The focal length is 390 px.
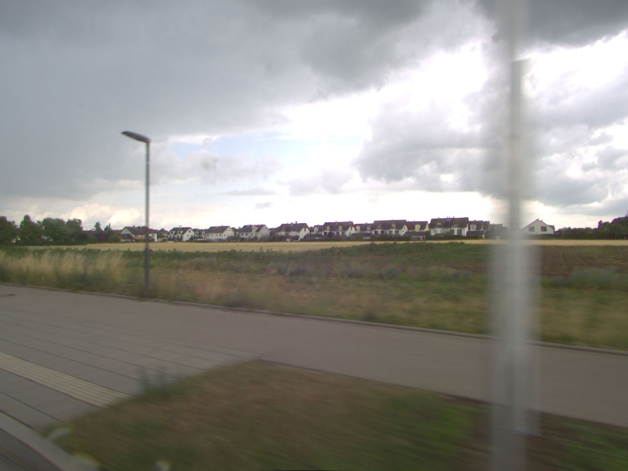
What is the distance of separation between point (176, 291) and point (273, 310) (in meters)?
3.24

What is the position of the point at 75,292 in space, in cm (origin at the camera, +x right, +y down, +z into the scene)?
(-730, 168, 1156)

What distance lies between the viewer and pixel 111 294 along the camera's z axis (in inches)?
427

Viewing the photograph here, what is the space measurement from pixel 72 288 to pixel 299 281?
8.88m

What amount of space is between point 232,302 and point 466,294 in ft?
24.4

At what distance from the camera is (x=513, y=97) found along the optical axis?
1.92 meters

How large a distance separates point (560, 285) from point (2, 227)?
90.4 metres

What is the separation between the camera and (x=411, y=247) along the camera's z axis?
4853cm

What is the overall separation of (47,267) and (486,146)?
15605 millimetres

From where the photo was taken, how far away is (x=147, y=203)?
402 inches

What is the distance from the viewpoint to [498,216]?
75.9 inches

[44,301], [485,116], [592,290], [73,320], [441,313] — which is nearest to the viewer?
[485,116]

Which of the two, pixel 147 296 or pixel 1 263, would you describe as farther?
pixel 1 263

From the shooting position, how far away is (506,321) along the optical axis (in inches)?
304

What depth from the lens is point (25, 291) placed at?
11718mm

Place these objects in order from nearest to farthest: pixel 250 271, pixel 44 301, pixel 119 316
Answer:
pixel 119 316 < pixel 44 301 < pixel 250 271

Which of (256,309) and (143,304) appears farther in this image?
(143,304)

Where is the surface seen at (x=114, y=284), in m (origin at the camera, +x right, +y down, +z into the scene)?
(-5.95, 1.41, 11.31)

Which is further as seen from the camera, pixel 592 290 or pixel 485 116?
pixel 592 290

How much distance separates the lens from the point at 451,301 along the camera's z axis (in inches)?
424

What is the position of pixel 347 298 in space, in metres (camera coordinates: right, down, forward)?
(0.94, 1.73, 11.04)

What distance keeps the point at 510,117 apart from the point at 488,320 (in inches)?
272

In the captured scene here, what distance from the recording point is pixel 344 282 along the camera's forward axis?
1621 centimetres
